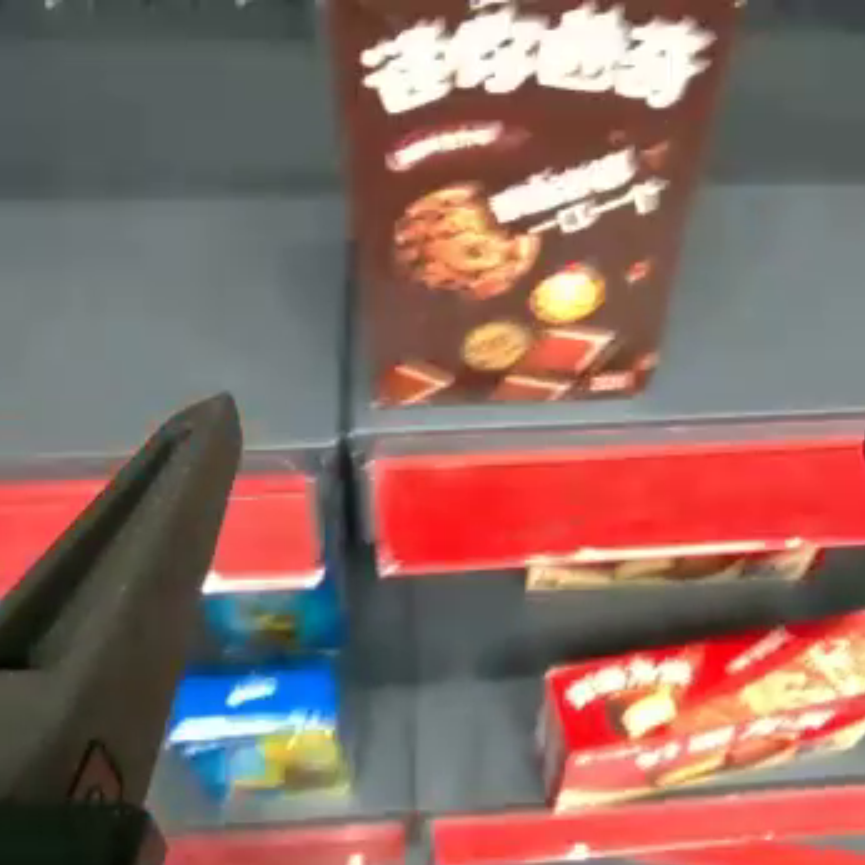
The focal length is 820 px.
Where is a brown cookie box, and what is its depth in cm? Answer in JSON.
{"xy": [533, 188], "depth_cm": 20.9}
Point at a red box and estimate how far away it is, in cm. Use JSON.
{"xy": [731, 713], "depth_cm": 51.0}
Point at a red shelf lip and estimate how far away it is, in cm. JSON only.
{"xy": [706, 488], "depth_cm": 26.8}
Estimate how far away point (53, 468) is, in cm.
26.3
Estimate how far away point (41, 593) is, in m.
0.084
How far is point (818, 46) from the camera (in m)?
0.467
